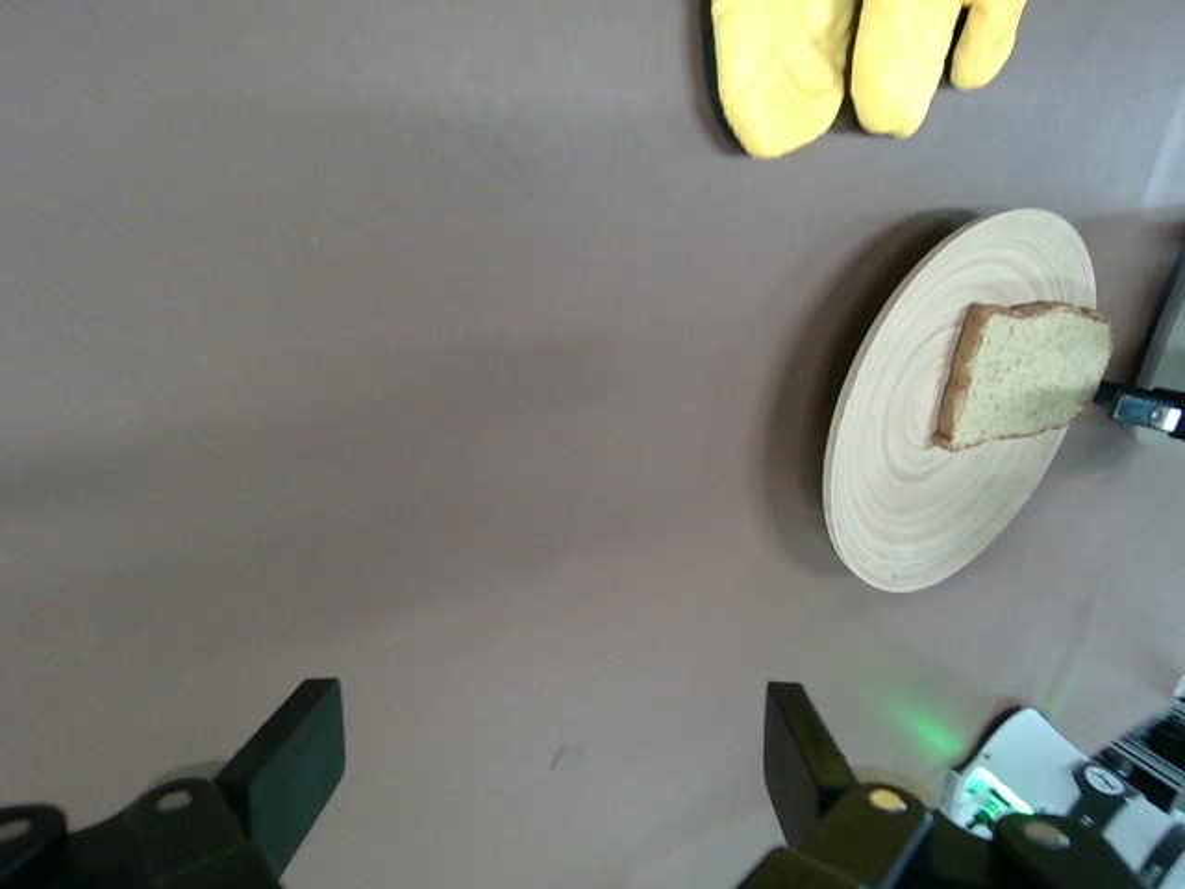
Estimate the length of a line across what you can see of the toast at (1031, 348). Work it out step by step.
Physical size: about 11.0 cm
Edges: (1013, 438), (1042, 300)
Size in pixels = sqrt((1042 - 1013)^2 + (438 - 300)^2) = 141 px
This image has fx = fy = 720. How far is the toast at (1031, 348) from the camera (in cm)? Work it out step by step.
Distance = focal length * physical size / size in pixels = 720 * 11.0 / 141 = 56.2 cm
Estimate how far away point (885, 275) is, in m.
0.494
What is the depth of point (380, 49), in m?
0.290
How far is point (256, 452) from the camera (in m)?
0.324
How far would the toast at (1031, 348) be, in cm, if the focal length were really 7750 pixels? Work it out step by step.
Distance = focal length * physical size / size in pixels = 7750 * 11.0 / 141 = 604.6 cm
